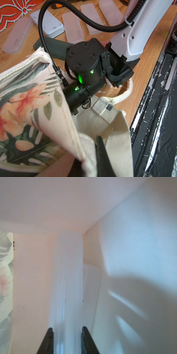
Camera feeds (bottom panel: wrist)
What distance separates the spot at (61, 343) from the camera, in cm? about 7.9 cm
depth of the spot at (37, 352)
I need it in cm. about 6.5 cm
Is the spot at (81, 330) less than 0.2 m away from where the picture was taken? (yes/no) yes
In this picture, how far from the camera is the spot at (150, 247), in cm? about 7.1 cm
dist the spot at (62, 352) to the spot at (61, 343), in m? about 0.005 m
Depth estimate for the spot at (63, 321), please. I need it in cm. about 8.1 cm
